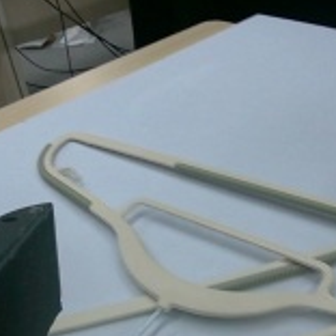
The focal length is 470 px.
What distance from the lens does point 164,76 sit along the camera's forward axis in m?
0.544

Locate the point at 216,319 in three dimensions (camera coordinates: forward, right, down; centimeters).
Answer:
(26.6, 2.8, 8.8)

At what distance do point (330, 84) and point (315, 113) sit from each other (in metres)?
0.061

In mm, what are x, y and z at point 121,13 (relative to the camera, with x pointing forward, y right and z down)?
(1982, -188, -633)

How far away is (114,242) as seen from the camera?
33.1 cm

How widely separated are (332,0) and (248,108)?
2.422ft

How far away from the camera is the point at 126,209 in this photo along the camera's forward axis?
35.6 cm

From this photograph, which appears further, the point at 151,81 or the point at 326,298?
the point at 151,81

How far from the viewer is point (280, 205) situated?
13.45 inches

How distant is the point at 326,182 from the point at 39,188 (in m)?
0.231

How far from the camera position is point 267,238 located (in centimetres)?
31.5

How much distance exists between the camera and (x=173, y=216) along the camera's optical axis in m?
0.345

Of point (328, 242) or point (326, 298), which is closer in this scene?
point (326, 298)

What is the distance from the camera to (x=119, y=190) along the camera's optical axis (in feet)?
1.239

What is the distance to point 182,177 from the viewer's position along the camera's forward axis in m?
0.384

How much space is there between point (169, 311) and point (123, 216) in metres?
0.095

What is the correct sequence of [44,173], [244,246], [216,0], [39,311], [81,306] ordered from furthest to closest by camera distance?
[216,0]
[44,173]
[244,246]
[81,306]
[39,311]

